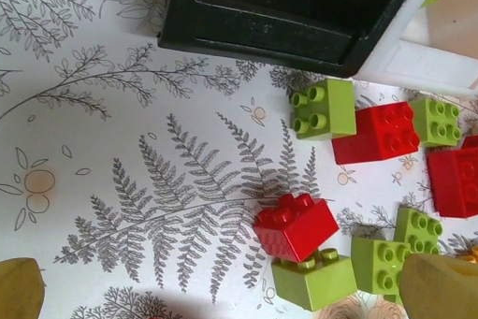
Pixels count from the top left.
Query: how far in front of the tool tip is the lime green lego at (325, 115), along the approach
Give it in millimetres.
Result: ~121 millimetres
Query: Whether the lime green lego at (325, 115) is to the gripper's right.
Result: yep
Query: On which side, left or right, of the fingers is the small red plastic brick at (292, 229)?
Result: right
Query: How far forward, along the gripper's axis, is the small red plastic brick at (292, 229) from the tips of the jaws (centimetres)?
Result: ~7.6 centimetres
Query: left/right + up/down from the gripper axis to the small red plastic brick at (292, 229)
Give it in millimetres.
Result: right 37 millimetres, down 49 millimetres
